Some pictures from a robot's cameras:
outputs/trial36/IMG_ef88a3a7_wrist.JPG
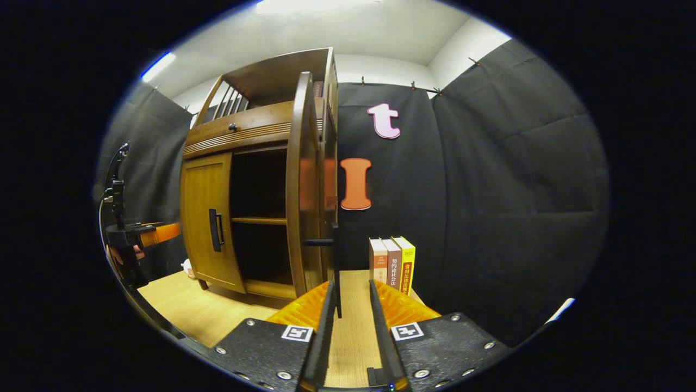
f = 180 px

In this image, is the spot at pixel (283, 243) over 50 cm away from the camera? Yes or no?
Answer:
yes
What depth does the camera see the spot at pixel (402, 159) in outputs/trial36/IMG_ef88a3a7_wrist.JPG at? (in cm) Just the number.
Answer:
101.6
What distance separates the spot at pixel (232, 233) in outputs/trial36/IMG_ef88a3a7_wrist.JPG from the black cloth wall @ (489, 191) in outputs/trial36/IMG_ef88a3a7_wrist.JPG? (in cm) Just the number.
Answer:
110.7
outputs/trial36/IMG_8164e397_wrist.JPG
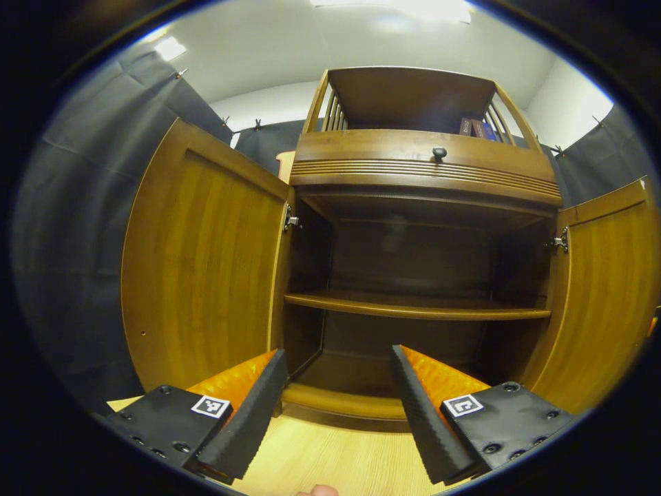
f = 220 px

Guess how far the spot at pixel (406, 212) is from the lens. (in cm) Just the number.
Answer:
52.1
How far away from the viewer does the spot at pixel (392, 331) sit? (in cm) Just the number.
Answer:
66.6
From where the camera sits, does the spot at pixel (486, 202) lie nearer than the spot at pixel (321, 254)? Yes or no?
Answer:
yes
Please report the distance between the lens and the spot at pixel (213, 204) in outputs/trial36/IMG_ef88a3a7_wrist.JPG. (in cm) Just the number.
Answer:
44.8
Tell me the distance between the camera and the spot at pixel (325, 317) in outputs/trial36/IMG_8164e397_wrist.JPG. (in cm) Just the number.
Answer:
71.7
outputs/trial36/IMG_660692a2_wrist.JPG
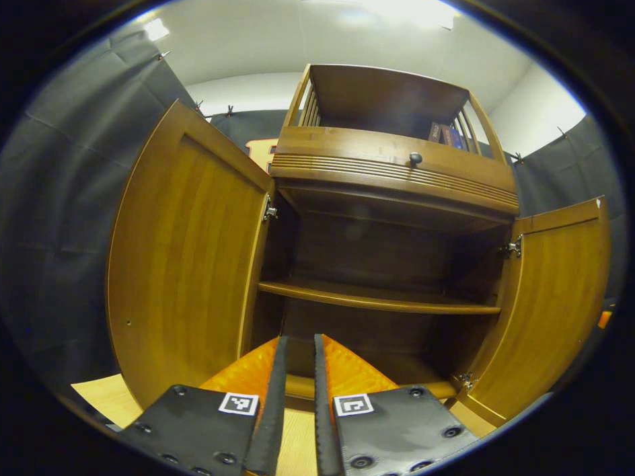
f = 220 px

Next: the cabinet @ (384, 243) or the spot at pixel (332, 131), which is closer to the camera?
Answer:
spot at pixel (332, 131)
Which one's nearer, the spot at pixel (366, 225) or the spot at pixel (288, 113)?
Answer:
spot at pixel (288, 113)
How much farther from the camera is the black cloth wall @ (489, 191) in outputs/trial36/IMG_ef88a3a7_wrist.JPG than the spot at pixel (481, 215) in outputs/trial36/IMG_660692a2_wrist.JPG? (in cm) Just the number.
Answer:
29.7
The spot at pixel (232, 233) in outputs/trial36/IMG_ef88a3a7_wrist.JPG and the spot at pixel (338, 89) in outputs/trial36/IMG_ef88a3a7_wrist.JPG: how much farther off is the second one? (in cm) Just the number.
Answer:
57.4
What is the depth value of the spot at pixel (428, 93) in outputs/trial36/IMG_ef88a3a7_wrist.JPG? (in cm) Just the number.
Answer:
106.5
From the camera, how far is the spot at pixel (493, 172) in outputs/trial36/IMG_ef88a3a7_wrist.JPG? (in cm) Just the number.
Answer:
62.5
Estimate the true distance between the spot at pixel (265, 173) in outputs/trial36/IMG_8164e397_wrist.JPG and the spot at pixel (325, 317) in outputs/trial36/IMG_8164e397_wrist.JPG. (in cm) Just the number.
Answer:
56.6
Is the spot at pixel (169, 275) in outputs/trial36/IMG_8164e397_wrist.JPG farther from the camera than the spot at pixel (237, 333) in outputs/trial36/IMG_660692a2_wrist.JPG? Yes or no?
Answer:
no
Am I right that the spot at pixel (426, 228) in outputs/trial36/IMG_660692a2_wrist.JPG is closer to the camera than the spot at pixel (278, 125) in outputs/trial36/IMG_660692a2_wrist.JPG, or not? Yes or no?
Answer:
yes
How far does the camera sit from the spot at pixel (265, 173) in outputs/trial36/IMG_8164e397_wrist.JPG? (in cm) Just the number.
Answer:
33.4
